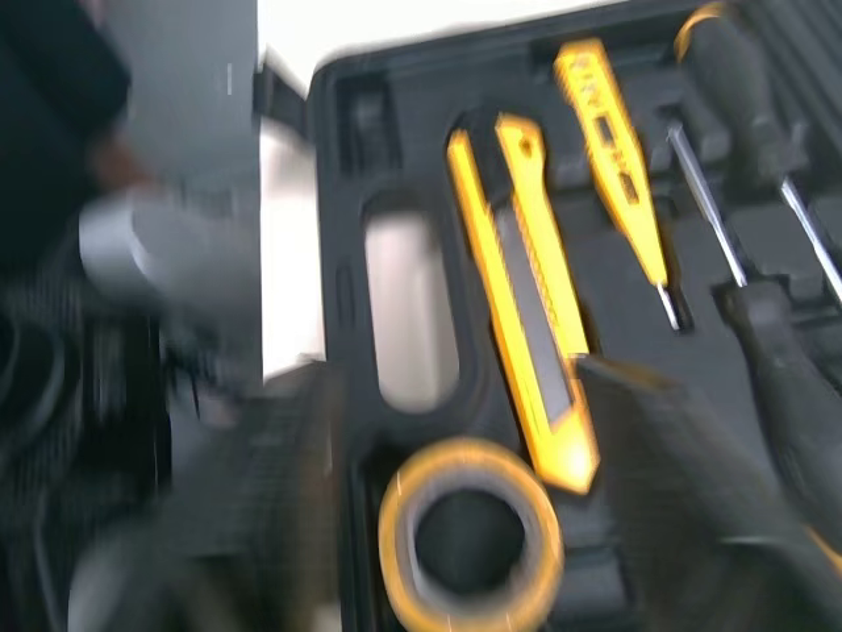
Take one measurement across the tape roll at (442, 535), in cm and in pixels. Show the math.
True size ≈ 5.0 cm
Edge pixels: (379, 535), (561, 535)
Apparent size = 561 - 379 = 182 px
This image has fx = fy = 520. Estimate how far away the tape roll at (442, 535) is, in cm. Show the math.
Distance from the camera = focal length × true size / apparent size = 520 × 5.0 / 182 = 14.3 cm
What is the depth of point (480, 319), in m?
0.17
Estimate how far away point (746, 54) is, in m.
0.19
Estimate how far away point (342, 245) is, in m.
0.18
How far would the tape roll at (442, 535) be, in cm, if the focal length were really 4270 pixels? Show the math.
Distance from the camera = focal length × true size / apparent size = 4270 × 5.0 / 182 = 117.3 cm
